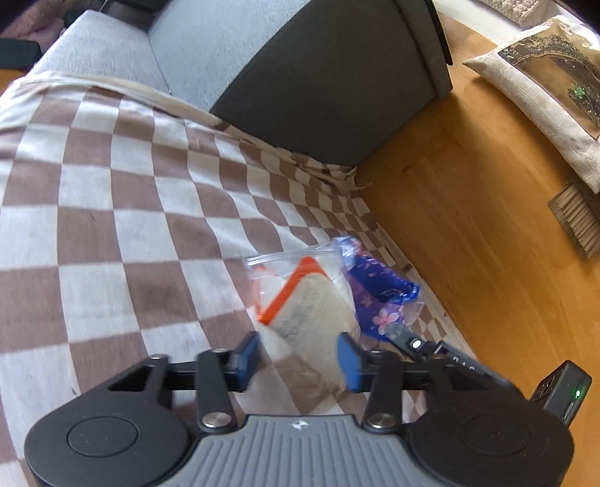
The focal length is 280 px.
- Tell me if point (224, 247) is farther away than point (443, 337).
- Nope
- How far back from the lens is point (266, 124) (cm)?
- Approx. 33.4 cm
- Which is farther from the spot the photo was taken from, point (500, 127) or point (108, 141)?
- Point (500, 127)
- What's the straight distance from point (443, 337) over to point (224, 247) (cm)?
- Approx. 42.3 cm
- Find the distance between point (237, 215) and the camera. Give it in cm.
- Approx. 23.9 cm
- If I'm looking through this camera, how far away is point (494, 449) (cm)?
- Approx. 4.1 cm
